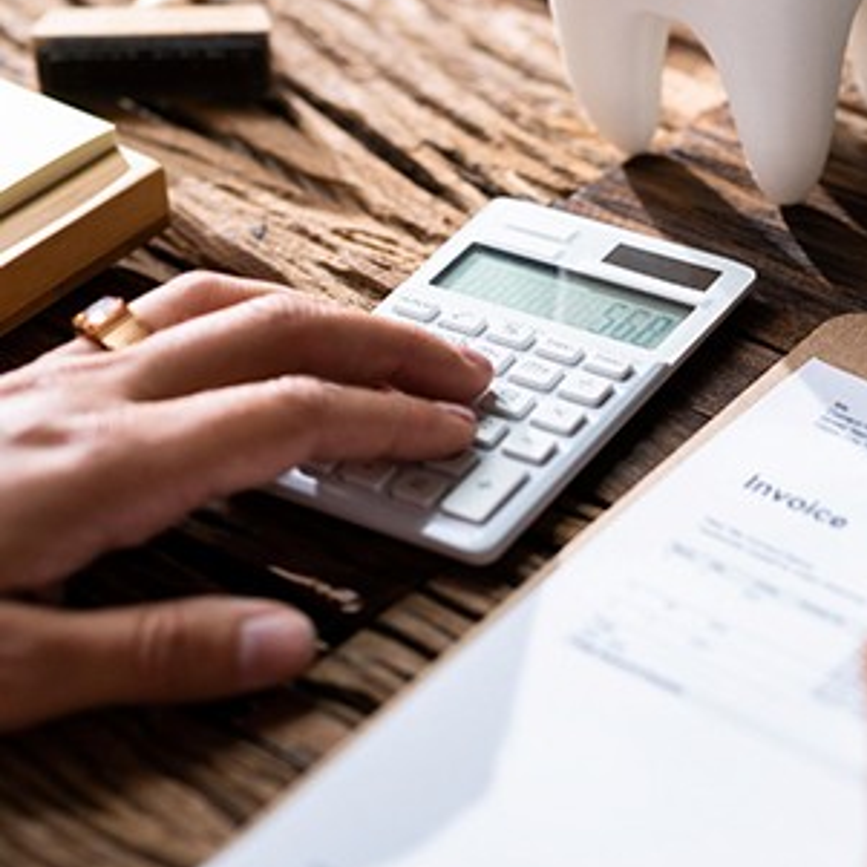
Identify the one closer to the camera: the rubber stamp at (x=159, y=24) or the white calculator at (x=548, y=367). white calculator
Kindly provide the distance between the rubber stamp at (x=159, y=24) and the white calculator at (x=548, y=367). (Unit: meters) 0.205
